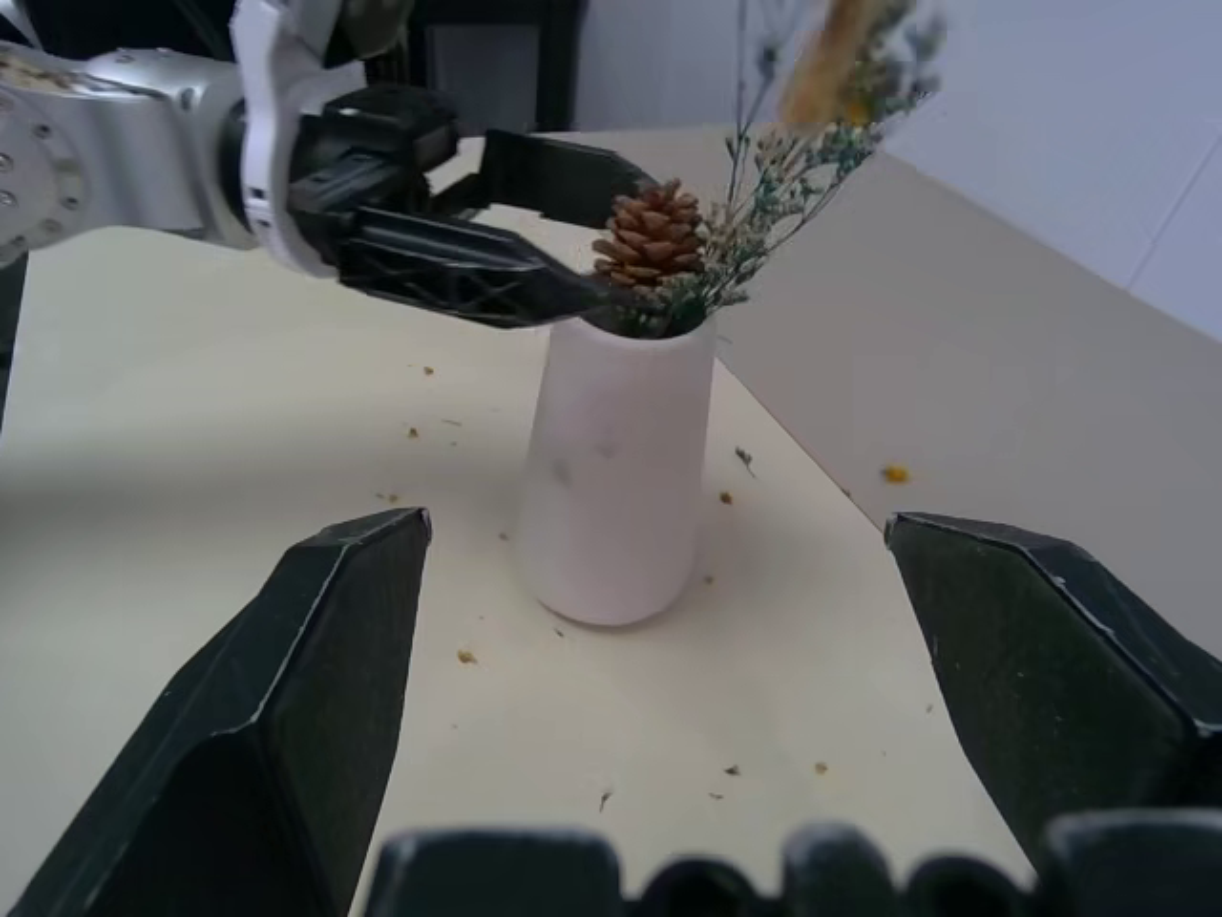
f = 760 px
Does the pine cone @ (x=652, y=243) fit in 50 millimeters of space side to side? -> Yes
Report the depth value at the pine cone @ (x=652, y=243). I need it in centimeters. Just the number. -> 24.5
